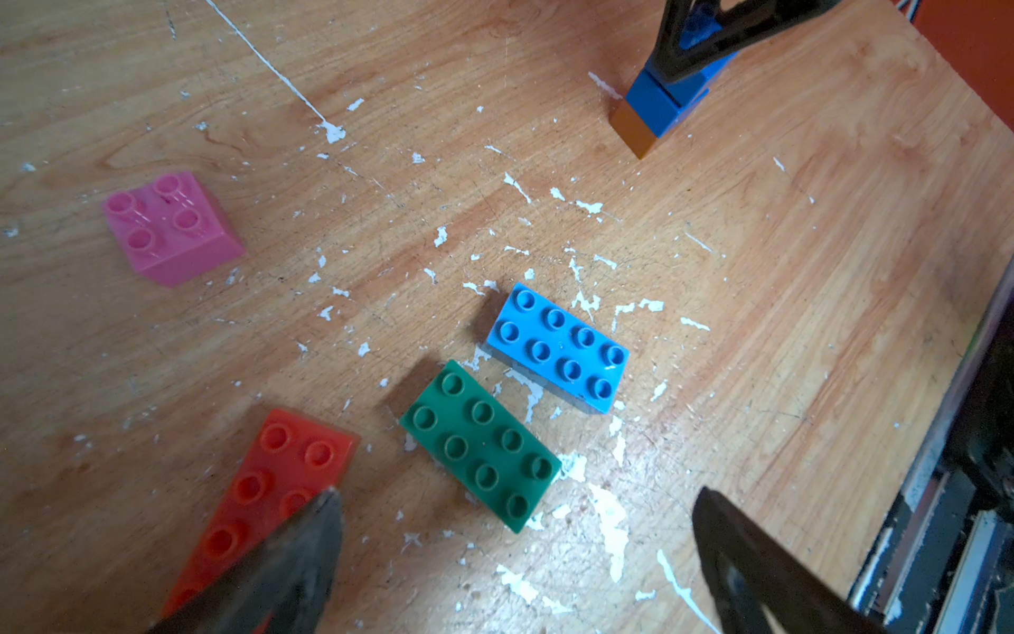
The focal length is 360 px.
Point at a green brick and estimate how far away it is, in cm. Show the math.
Location: (456, 419)
Edges: (424, 390), (540, 498)
Size in pixels = sqrt((540 - 424)^2 + (498 - 390)^2) = 158 px
Actual size ≈ 6.2 cm
Distance from the camera = focal length * actual size / size in pixels = 360 * 6.2 / 158 = 14.1 cm
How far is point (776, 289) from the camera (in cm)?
23.0
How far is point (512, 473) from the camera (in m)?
0.145
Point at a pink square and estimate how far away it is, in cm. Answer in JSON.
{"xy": [170, 225], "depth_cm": 14.0}
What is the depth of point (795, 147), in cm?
27.2
